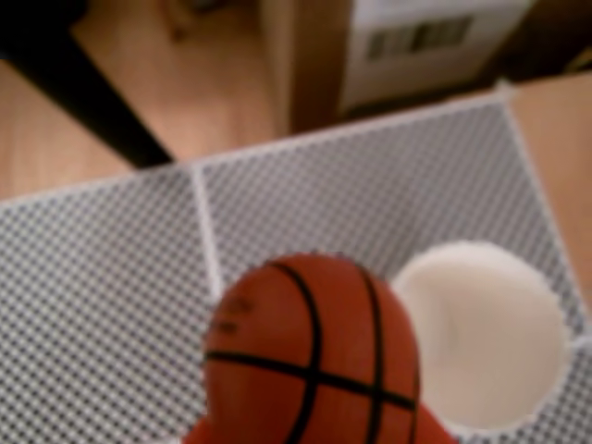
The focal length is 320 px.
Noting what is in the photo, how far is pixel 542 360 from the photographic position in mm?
162

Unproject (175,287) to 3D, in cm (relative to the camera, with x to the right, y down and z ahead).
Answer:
(-9.4, 4.8, 25.3)

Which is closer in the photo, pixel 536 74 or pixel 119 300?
pixel 119 300

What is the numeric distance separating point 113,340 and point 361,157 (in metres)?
0.245

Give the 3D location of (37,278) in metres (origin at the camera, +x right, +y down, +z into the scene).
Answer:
(-0.203, 0.041, 0.253)

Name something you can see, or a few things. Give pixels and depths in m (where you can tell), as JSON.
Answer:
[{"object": "basketball", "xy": [310, 355]}, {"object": "black bar", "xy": [92, 92], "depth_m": 0.174}, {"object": "cream-white cup", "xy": [486, 338], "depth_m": 0.191}, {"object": "white box", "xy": [425, 38], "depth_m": 0.387}]

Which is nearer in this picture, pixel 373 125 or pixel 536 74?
pixel 373 125

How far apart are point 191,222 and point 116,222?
61 millimetres

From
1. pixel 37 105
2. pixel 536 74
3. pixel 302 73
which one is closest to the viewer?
pixel 302 73

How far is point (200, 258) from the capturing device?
258mm

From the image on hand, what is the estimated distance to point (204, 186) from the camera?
27.0 centimetres

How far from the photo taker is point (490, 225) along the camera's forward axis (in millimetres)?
265

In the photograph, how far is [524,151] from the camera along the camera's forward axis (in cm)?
27.7

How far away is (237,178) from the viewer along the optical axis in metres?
0.272

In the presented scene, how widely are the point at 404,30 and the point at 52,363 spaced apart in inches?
18.40

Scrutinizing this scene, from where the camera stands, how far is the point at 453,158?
27.5cm

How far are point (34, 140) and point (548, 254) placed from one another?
1.015 meters

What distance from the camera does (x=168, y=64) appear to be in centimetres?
84.3
